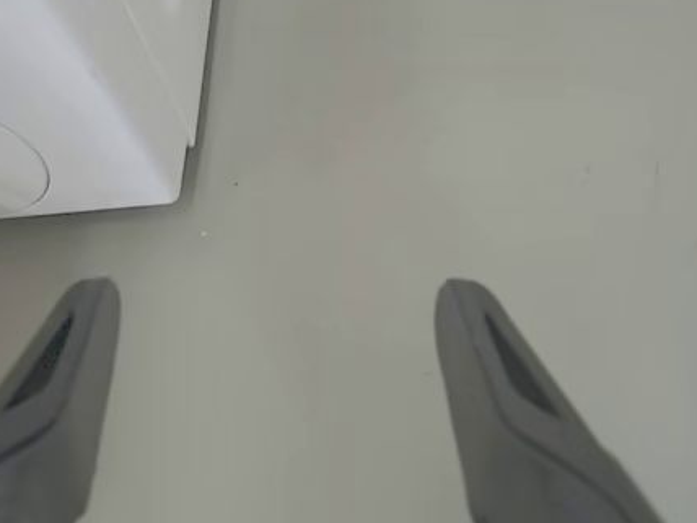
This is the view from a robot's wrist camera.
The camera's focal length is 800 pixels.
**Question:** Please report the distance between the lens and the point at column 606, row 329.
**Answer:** 36.9 centimetres.

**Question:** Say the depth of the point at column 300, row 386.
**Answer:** 37.6 centimetres.

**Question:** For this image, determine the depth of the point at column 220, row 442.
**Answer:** 37.0 centimetres.

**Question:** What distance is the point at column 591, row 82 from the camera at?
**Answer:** 42.8 centimetres.

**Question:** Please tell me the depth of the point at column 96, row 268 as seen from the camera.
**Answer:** 42.2 centimetres.

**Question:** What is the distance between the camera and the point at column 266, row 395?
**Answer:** 37.6 centimetres.

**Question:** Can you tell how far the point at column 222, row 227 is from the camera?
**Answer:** 42.0 centimetres.

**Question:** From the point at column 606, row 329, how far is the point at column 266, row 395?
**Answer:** 15.2 centimetres.

